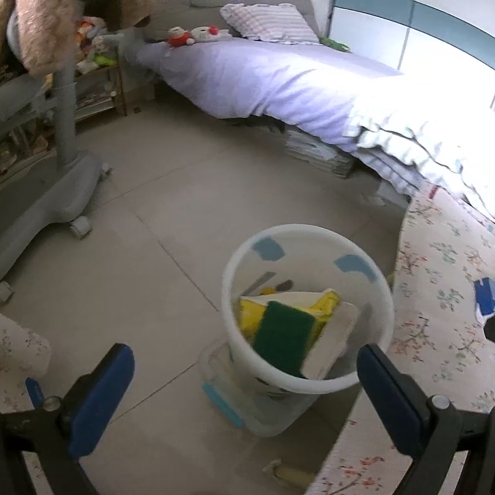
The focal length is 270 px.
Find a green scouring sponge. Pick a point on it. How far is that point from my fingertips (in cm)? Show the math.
Where the fingertips would meet: at (244, 341), depth ≈ 13.1 cm
Green scouring sponge: at (283, 342), depth ≈ 27.7 cm
Forward = object depth − fingertip depth = 27.7 − 13.1 = 14.6 cm
Right of the fingertips ≈ 4.1 cm
Down from the fingertips ≈ 4.1 cm
Straight-line distance = √(forward² + right² + down²) = √(14.6² + 4.1² + 4.1²) = 15.7 cm
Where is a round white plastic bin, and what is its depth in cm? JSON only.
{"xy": [293, 256], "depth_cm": 34.1}
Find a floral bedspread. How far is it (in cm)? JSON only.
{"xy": [451, 247], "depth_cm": 30.5}
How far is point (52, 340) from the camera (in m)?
0.488
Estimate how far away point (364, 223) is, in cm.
78.5
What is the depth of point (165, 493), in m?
0.343
